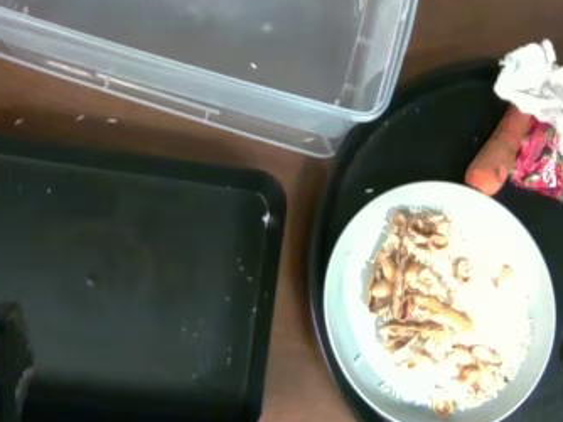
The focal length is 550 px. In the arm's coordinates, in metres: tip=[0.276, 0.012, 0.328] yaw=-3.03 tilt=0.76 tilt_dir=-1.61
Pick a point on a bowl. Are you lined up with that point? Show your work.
Bowl: at (486, 225)
Going straight down, the gripper lands at: (235, 307)
Error right in the image ≈ 0.202 m
Error up in the image ≈ 0.066 m
Image right, in the arm's axes = (cos(yaw), sin(yaw)) = (cos(-3.03), sin(-3.03)) = (-0.994, -0.111)
Image up, in the arm's axes = (-sin(yaw), cos(yaw)) = (0.111, -0.994)
Move = error right * image right + error up * image up = 0.202 * (-0.994, -0.111) + 0.066 * (0.111, -0.994) = (-0.193, -0.088) m
New position = tip + move = (0.276, 0.012) + (-0.193, -0.088) = (0.083, -0.076) m
Distance to move = sqrt((-0.193)^2 + (-0.088)^2) = 0.212 m
Lined up (within 0.02 m)? 0.212 >= 0.02, so no
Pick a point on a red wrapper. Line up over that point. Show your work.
Red wrapper: at (541, 174)
Going straight down, the gripper lands at: (235, 307)
Error right in the image ≈ 0.257 m
Error up in the image ≈ 0.111 m
Image right, in the arm's axes = (cos(yaw), sin(yaw)) = (cos(-3.03), sin(-3.03)) = (-0.994, -0.111)
Image up, in the arm's axes = (-sin(yaw), cos(yaw)) = (0.111, -0.994)
Move = error right * image right + error up * image up = 0.257 * (-0.994, -0.111) + 0.111 * (0.111, -0.994) = (-0.243, -0.139) m
New position = tip + move = (0.276, 0.012) + (-0.243, -0.139) = (0.033, -0.127) m
Distance to move = sqrt((-0.243)^2 + (-0.139)^2) = 0.280 m
Already lined up (within 0.02 m)? 0.280 >= 0.02, so no
